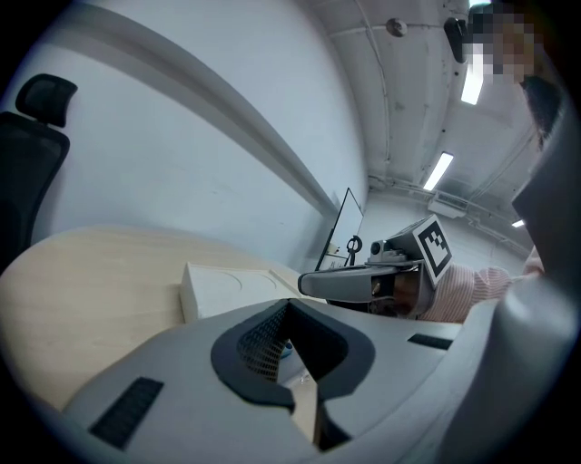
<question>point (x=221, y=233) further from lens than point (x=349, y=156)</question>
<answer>no</answer>
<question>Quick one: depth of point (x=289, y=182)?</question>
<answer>116.6 centimeters</answer>
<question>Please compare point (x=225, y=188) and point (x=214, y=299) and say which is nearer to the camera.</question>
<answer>point (x=214, y=299)</answer>
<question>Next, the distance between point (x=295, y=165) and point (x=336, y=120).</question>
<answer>77.4 centimeters</answer>
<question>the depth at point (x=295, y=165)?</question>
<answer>106.3 centimeters</answer>
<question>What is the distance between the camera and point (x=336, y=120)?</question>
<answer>117.5 centimeters</answer>
